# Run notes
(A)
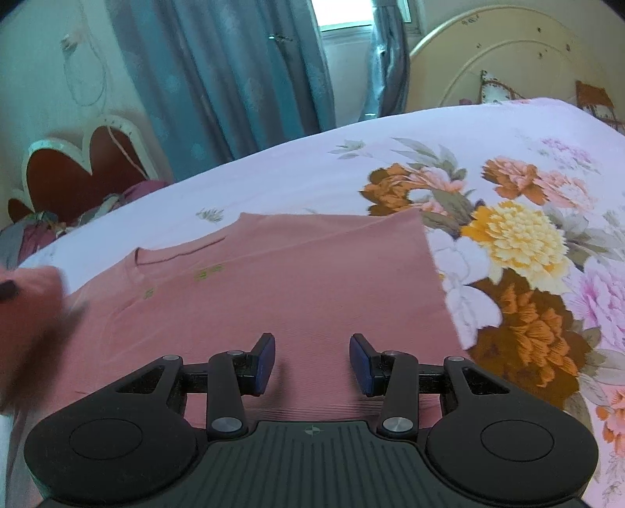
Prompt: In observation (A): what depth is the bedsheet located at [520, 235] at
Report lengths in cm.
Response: ~22.8 cm

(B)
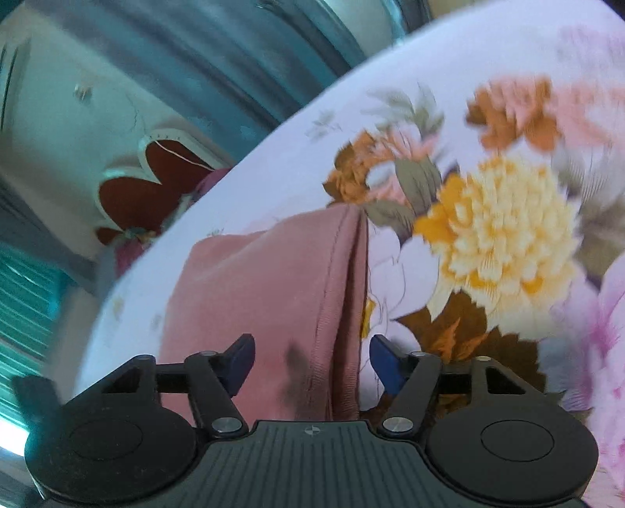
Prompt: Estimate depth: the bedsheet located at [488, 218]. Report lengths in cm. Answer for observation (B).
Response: ~13.7 cm

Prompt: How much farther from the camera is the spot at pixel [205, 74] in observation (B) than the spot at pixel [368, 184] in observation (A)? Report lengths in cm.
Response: 66.7 cm

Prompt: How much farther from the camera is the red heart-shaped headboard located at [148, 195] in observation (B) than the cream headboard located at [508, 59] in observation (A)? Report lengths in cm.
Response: 70.4 cm

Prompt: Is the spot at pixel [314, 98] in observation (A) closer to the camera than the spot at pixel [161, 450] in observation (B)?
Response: no

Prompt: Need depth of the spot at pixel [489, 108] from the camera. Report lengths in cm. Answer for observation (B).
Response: ~16.4 cm

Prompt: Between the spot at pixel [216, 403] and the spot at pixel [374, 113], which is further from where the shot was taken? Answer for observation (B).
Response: the spot at pixel [374, 113]

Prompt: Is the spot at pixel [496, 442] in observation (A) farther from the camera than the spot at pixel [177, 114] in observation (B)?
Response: no

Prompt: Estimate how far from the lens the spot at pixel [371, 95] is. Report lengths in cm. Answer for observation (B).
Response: ~28.2 cm

